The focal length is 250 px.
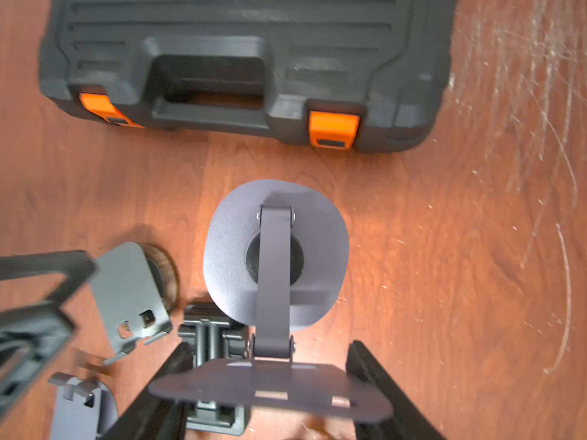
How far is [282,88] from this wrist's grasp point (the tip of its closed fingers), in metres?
0.163

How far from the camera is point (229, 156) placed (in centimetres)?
26.4

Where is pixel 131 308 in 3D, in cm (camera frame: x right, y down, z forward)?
(-16.7, 8.5, 24.2)

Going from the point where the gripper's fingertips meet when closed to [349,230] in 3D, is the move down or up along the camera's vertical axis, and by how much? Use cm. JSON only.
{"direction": "up", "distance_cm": 4.0}

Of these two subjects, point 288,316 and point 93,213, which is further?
point 93,213

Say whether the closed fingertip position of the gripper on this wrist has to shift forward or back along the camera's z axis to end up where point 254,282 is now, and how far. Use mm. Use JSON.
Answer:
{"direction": "forward", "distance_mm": 43}

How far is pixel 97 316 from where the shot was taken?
27.3 cm

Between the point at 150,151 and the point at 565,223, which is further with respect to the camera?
the point at 150,151

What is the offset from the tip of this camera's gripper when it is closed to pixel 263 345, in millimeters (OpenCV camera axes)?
(-5, -1, 7)

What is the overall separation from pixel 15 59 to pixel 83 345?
0.367 metres

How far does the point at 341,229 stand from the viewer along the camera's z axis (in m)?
0.143

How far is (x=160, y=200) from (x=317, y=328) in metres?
0.214

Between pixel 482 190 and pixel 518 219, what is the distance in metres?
0.037

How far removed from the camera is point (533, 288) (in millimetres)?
232

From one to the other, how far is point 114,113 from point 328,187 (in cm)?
21.9

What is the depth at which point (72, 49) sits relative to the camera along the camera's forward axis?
0.200 m

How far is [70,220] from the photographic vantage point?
11.04 inches

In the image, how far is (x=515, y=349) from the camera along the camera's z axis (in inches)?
9.11

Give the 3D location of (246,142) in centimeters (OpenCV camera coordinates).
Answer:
(-5.2, -7.9, 26.2)

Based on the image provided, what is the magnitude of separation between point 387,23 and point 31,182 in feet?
1.399

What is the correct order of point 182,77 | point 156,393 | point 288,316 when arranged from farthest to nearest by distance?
point 182,77 > point 288,316 > point 156,393

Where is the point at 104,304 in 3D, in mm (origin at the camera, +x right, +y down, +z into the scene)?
(-200, 83, 245)

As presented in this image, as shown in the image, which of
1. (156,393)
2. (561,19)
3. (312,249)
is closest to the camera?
(156,393)

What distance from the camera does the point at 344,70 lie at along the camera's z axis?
17.7cm

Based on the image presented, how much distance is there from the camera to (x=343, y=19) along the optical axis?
0.589 ft

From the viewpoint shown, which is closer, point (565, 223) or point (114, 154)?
point (565, 223)

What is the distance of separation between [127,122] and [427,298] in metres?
0.336
